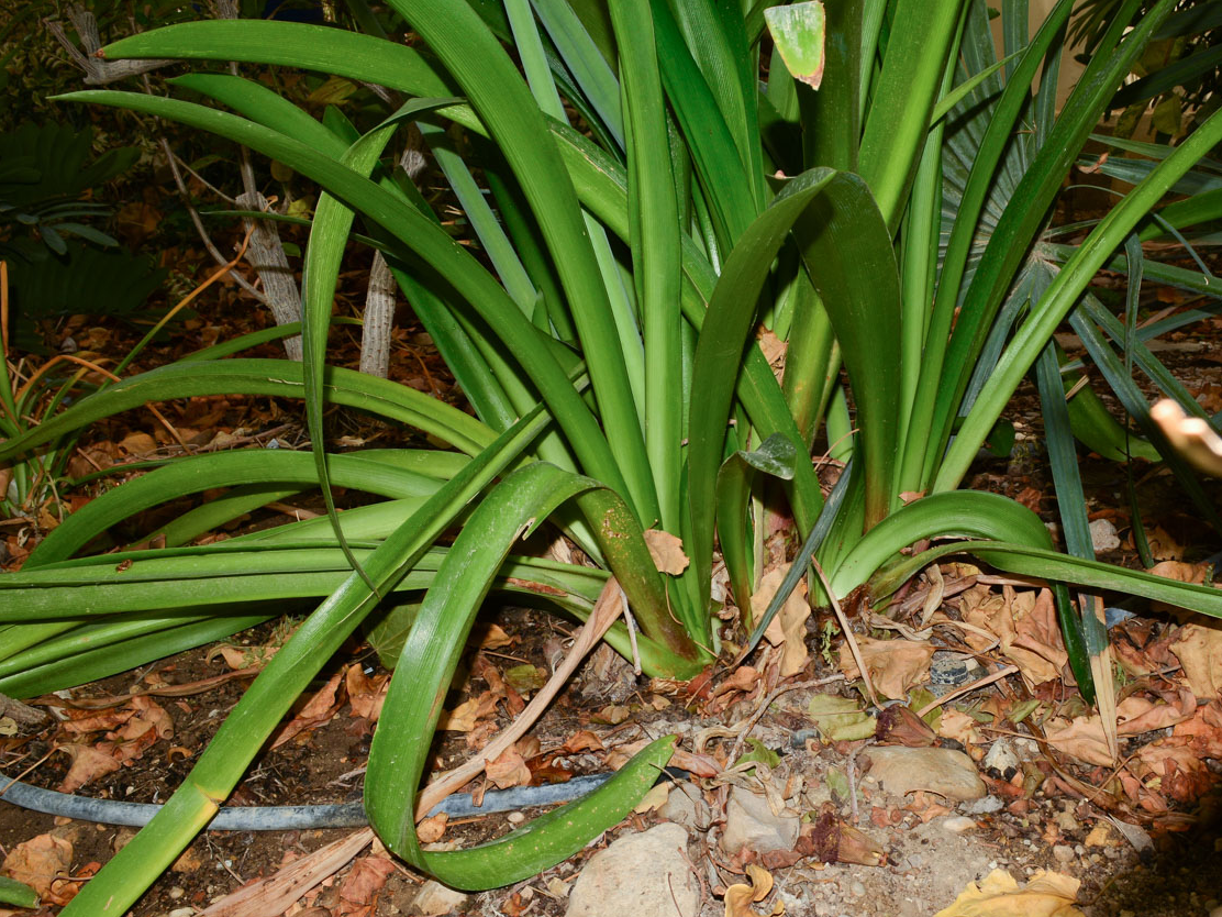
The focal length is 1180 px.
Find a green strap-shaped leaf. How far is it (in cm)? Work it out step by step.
Location: (435, 683)
Edge pixels: (475, 890), (512, 474)
Size in pixels = √((512 − 475)² + (890 − 474)²) = 418 px
Real size ≈ 26.5 cm
Distance = focal length × real size ÷ size in pixels = 1180 × 26.5 ÷ 418 = 74.8 cm
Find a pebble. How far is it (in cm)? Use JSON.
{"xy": [632, 893], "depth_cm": 81.2}
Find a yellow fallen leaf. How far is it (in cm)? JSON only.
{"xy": [1024, 908], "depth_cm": 77.5}
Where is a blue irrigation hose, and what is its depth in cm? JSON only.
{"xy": [243, 813], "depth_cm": 94.0}
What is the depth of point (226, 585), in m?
0.840
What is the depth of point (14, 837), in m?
0.995
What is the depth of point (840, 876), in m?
0.816
